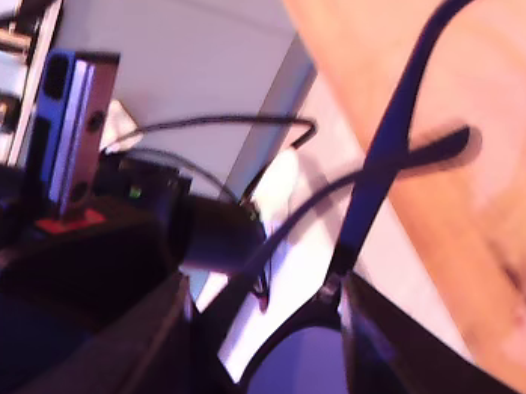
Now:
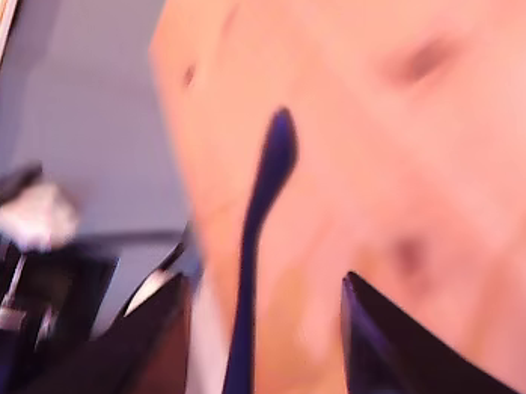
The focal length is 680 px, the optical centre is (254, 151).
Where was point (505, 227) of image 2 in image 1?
out of view
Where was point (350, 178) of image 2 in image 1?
out of view
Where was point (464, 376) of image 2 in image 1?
on the gripper
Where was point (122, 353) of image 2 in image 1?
on the gripper
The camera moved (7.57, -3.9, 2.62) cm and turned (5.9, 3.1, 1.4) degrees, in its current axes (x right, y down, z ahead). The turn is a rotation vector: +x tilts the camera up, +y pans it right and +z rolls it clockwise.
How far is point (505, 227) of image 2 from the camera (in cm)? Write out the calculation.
In image 1: out of view, so can't triangulate
Depth ≈ 22.4 cm
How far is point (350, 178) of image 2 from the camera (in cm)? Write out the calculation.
In image 1: out of view, so can't triangulate
Depth ≈ 32.2 cm
